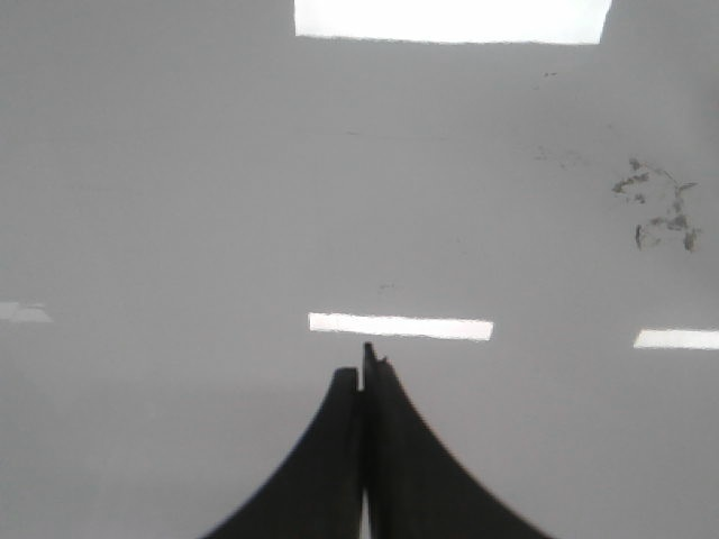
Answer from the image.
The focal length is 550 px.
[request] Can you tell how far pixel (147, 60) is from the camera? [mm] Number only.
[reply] 368
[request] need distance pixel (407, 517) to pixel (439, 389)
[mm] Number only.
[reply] 271
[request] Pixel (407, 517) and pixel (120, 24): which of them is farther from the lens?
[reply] pixel (120, 24)
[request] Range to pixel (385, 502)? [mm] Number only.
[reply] 73
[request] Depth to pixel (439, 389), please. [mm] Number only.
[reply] 328
